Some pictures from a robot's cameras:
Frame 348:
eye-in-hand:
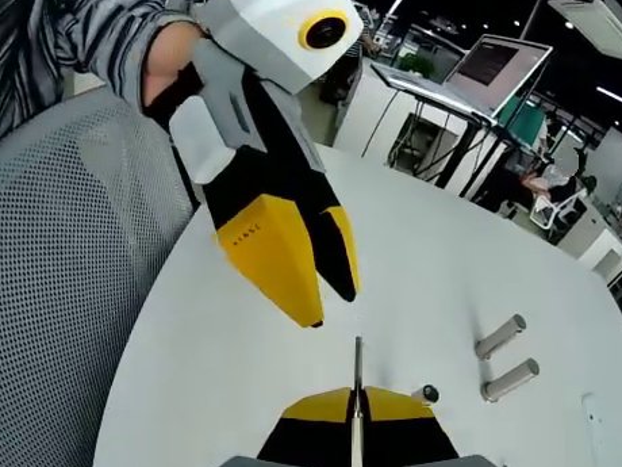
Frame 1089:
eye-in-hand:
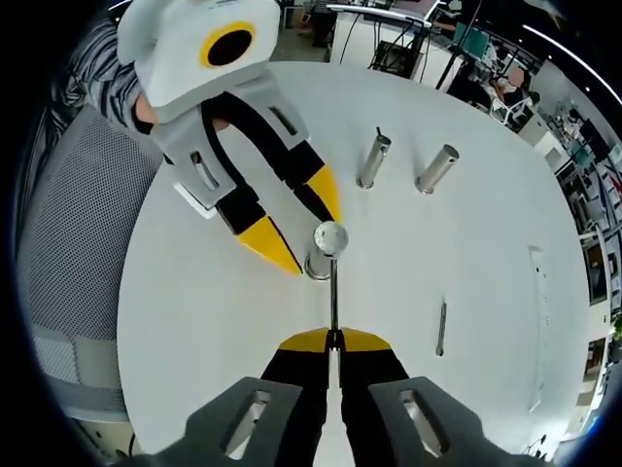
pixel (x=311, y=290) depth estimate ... 17 cm
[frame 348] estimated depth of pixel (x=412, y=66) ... 294 cm
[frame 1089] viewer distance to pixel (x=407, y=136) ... 26 cm
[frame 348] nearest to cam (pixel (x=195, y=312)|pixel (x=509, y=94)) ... pixel (x=195, y=312)
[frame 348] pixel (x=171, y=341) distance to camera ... 19 cm
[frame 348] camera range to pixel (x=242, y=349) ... 21 cm
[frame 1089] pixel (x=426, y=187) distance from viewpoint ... 21 cm
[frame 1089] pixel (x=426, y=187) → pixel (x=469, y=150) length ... 19 cm
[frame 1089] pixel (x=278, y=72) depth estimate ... 31 cm
